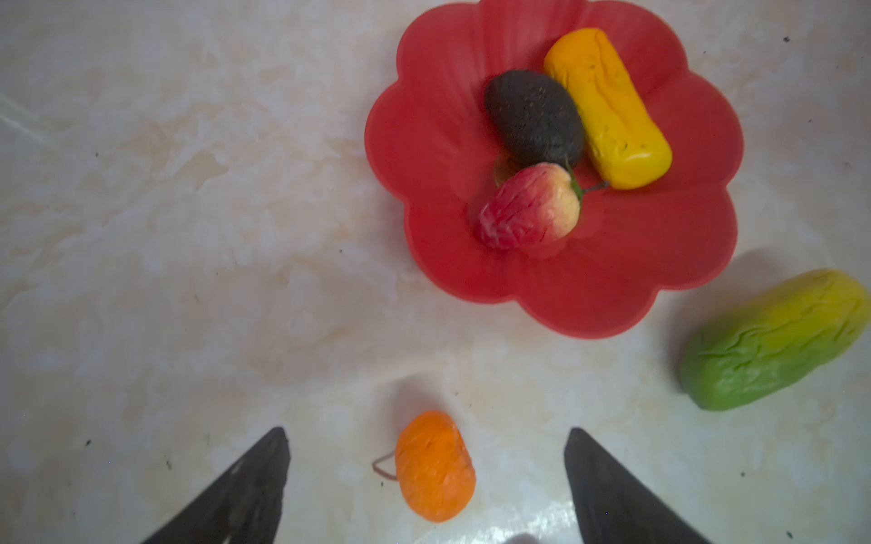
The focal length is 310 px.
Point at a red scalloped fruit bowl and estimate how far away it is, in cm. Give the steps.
Location: (651, 239)
Endpoints: (373, 169), (737, 169)
Size in pixels = 737 − 373 = 364 px
True size ≈ 24.2 cm
Distance from the camera = focal length × true size / size in pixels = 310 × 24.2 / 364 = 20.6 cm
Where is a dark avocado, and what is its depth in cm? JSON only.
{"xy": [530, 106], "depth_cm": 21.4}
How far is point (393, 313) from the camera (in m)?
0.225
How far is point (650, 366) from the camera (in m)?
0.221
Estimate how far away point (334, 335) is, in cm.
22.0
